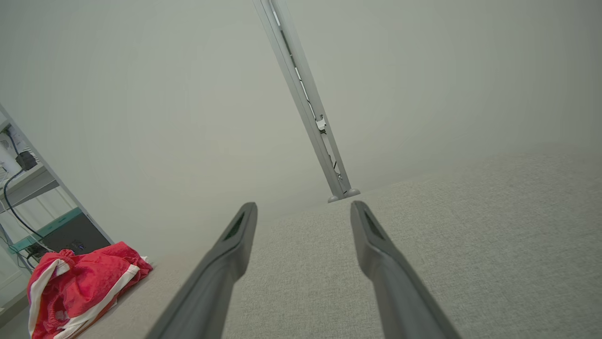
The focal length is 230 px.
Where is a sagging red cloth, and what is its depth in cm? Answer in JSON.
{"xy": [78, 284], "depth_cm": 42.9}
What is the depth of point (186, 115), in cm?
72.9
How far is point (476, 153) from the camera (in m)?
0.667
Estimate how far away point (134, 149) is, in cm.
79.5
